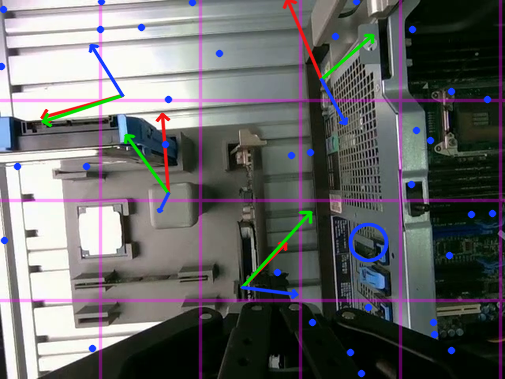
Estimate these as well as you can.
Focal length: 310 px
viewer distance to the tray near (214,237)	339 mm
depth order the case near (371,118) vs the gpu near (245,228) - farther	the gpu
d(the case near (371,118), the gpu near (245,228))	132 mm
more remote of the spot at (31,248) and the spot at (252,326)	the spot at (31,248)
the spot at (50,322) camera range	349 mm
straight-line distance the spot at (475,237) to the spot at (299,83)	253 mm
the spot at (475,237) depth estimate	330 mm
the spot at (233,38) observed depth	340 mm
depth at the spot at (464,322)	330 mm
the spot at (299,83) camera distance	341 mm
